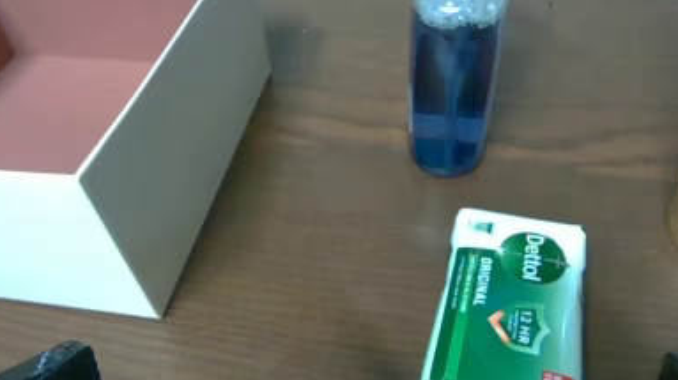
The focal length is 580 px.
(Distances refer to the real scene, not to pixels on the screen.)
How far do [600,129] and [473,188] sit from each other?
9.0 cm

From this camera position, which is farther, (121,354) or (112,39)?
(112,39)

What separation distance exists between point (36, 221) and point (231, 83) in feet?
0.43

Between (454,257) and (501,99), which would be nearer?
(454,257)

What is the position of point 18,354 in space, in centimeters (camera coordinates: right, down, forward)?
(-13.8, 7.1, 25.4)

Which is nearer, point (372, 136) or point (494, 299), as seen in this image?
point (494, 299)

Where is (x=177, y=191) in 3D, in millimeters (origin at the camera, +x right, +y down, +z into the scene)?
(-72, 1, 263)

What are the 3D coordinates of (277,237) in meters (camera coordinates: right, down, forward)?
(-0.030, 0.024, 0.287)

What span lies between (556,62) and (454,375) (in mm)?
245

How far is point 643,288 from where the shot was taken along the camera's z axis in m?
0.25

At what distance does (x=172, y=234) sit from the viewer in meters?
0.26

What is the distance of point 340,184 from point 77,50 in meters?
0.22

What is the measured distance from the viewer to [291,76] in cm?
37.7

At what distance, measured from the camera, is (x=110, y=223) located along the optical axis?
0.21 m

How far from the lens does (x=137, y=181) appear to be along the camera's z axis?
227 mm

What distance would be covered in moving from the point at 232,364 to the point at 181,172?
89 mm

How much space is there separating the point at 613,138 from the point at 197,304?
9.45 inches

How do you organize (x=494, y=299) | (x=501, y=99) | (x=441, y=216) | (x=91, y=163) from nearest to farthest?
(x=91, y=163) < (x=494, y=299) < (x=441, y=216) < (x=501, y=99)

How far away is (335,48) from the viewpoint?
0.40 meters

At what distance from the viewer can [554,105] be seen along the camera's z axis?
340 mm

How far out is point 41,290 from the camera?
25.9cm

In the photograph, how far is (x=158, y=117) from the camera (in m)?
0.24

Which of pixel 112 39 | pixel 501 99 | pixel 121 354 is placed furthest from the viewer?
pixel 112 39
